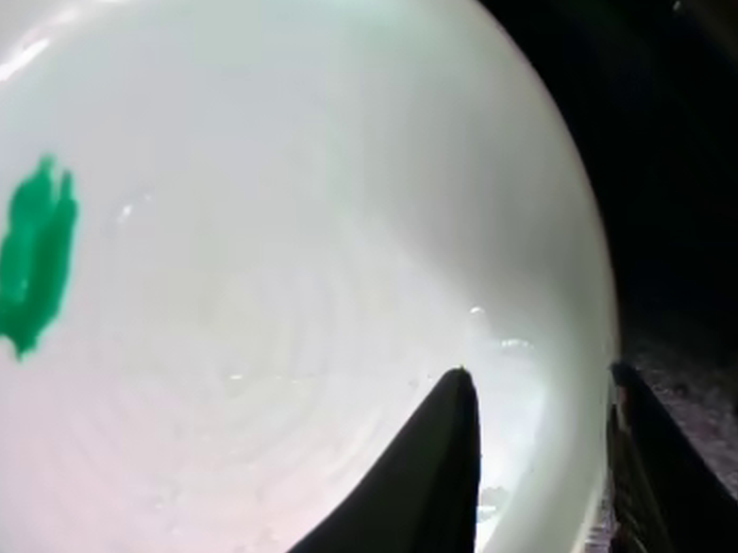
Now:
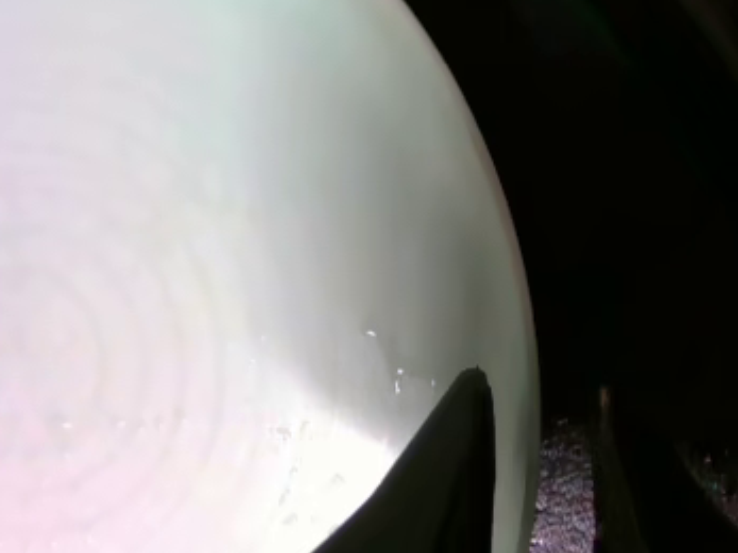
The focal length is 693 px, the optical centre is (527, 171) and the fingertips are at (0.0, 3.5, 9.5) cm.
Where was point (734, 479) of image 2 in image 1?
out of view
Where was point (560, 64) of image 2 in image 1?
[631, 103]
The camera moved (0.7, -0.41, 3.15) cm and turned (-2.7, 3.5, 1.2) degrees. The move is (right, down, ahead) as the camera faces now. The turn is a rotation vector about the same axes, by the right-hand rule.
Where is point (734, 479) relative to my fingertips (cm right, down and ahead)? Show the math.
Same point in image 1: out of view, so can't triangulate
Depth ≈ 10.8 cm
Right of the camera = (x - centre x) × depth / focal length = (734 - 527) × 10.8 / 693 = 3.2 cm
Down from the camera = (y - centre y) × depth / focal length = (479 - 171) × 10.8 / 693 = 4.8 cm
Offset = (right, down, depth) - fingertips = (3.2, 4.8, 10.8) - (0.0, 3.5, 9.5) = (3.2, 1.3, 1.3) cm
Is that point where the fingertips would close? maybe
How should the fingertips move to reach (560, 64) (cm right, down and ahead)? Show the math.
Same point in image 1: (631, 103)
Lens distortion: small
With the camera's turn undone = (631, 103) rotated by (2.7, -3.5, -1.2) degrees = (587, 69)
Parallax in x = 587 - 560 = 27 px
Pixels from centre = 587 - 527 = 60 px
Depth = (focal length × move right - pixels from centre × move ahead) / parallax = (693 × 0.7 - 60 × 3.15) / 27 = (485.1 - 189) / 27 = 296.1 / 27 = 11.0 cm
Right of the camera = (x - centre x) × depth / focal length = (560 - 527) × 11.0 / 693 = 0.5 cm
Down from the camera = (y - centre y) × depth / focal length = (64 - 171) × 11.0 / 693 = -1.7 cm
Offset = (right, down, depth) - fingertips = (0.5, -1.7, 11.0) - (0.0, 3.5, 9.5) = (0.5, -5.2, 1.5) cm
Is that point where the fingertips would close? no
